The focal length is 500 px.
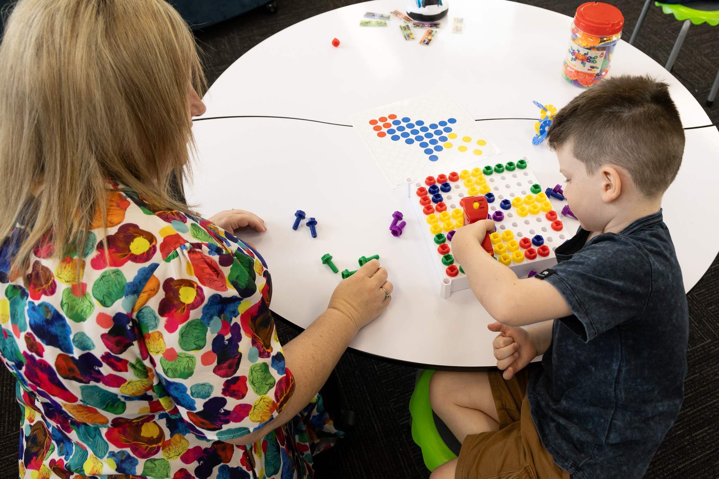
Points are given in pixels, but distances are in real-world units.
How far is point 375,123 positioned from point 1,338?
0.92 metres

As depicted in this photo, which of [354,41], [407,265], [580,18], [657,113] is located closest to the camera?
[657,113]

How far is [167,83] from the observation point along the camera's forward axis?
28.6 inches

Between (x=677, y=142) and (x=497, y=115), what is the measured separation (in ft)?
1.77

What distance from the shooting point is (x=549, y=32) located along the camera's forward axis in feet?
5.06

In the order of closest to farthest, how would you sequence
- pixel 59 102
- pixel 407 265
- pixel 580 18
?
pixel 59 102
pixel 407 265
pixel 580 18

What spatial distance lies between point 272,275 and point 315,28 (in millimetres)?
973

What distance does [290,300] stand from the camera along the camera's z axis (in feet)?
3.22

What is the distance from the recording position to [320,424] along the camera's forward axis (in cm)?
144

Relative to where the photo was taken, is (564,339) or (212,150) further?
(212,150)

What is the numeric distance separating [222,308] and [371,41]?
1.13 metres

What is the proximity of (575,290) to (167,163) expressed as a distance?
0.66 metres

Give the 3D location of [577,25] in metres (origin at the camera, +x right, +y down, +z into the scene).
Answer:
(0.56, -0.55, 1.29)

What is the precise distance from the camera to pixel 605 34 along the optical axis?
1262 millimetres

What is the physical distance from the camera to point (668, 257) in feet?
2.65

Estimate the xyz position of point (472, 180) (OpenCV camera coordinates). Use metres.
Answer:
(0.25, -0.13, 1.11)

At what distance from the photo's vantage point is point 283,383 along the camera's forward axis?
0.78 m

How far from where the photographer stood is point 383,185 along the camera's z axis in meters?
1.17

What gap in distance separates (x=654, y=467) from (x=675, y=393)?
0.76 m

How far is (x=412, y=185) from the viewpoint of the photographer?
110 centimetres

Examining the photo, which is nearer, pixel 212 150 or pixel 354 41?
pixel 212 150

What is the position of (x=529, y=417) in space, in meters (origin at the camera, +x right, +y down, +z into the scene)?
(0.32, 0.33, 0.95)

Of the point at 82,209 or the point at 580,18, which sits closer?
the point at 82,209
